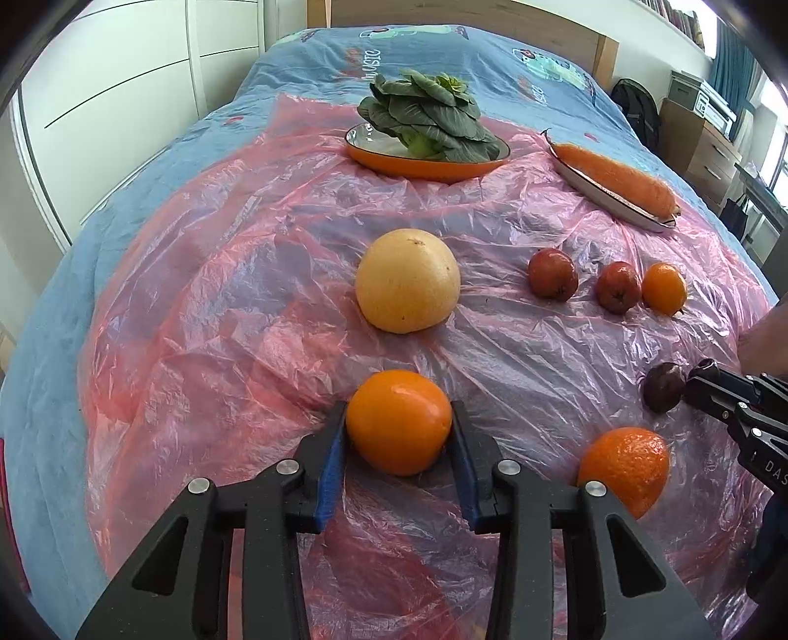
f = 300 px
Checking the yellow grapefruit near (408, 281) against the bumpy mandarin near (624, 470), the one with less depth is the bumpy mandarin.
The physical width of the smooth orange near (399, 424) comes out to 36 mm.
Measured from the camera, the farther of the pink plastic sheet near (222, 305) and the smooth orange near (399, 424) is the pink plastic sheet.
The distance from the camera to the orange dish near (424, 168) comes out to 220 mm.
